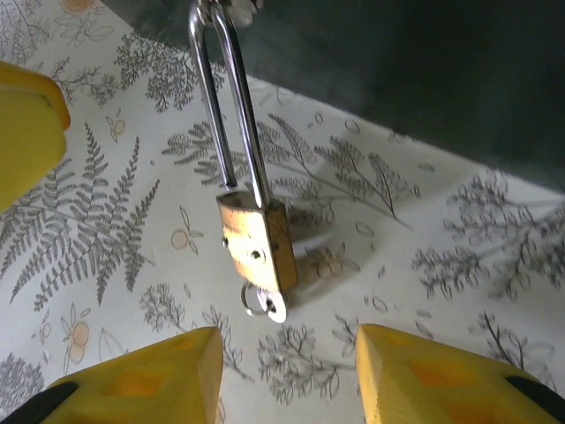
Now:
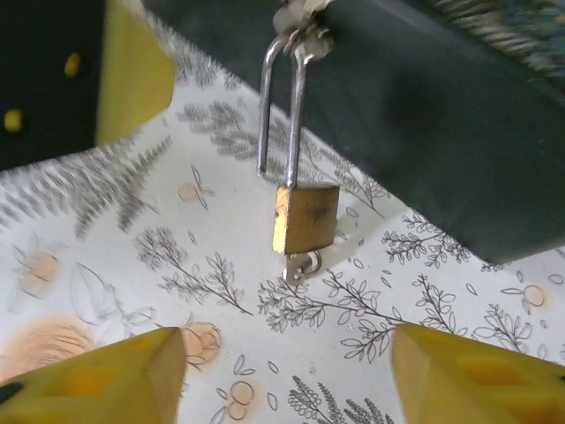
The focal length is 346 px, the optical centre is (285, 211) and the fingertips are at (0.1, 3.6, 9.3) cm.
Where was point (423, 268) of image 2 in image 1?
[486, 304]
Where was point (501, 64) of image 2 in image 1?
out of view
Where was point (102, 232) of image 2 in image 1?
[116, 295]
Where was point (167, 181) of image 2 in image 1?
[160, 230]
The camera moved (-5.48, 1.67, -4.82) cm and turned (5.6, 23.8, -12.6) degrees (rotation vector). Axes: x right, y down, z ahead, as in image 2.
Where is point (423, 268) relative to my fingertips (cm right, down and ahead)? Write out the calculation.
In image 1: (486, 304)
Lens distortion: small
Without the rotation = (486, 304) rotated by (-5.6, -23.8, 12.6) degrees = (303, 351)
Parallax in x = 303 - 423 = -120 px
Pixels from centre = 303 - 285 = 18 px
Depth = (focal length * move right - pixels from centre * move ahead) / parallax = (346 * (-5.48) - 18 * (-4.82)) / (-120) = (-1896.08 - (-86.76)) / (-120) = -1809.32 / (-120) = 15.1 cm
Right of the camera = (x - centre x) * depth / focal length = (423 - 285) * 15.1 / 346 = 6.0 cm
Down from the camera = (y - centre y) * depth / focal length = (268 - 211) * 15.1 / 346 = 2.5 cm
From the fingertips = (right, down, depth) - fingertips = (6.0, 2.5, 15.1) - (0.1, 3.6, 9.3) = (5.9, -1.1, 5.8) cm
Is that point where the fingertips would close? no
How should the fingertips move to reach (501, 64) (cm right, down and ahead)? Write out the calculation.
In image 1: out of view, so can't triangulate
Depth ≈ 8.6 cm
Right of the camera = (x - centre x) * depth / focal length = (501 - 285) * 8.6 / 346 = 5.4 cm
Down from the camera = (y - centre y) * depth / focal length = (64 - 211) * 8.6 / 346 = -3.7 cm
From the fingertips = (right, down, depth) - fingertips = (5.4, -3.7, 8.6) - (0.1, 3.6, 9.3) = (5.3, -7.3, -0.7) cm
Is that point where the fingertips would close? no
